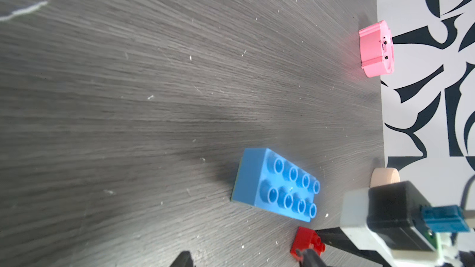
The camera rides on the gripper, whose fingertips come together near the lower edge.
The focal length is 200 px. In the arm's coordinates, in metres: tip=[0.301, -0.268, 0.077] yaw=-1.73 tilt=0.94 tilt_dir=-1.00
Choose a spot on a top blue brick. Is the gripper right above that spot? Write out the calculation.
Top blue brick: pixel (273, 186)
Spot straight below the gripper: (181, 234)
Offset right in the image ≈ 0.025 m
Offset up in the image ≈ 0.032 m
Image right, in the arm's axes = (cos(yaw), sin(yaw)) = (cos(-1.73), sin(-1.73)) = (-0.159, -0.987)
Image up, in the arm's axes = (-sin(yaw), cos(yaw)) = (0.987, -0.159)
Move = offset right × image right + offset up × image up = 0.025 × (-0.159, -0.987) + 0.032 × (0.987, -0.159) = (0.028, -0.030) m
Goal = tip + move = (0.301, -0.268) + (0.028, -0.030) = (0.329, -0.298) m
Distance to move = √(0.028² + (-0.030)²) = 0.041 m
Lined up (within 0.02 m)? 0.041 ≥ 0.02, so no
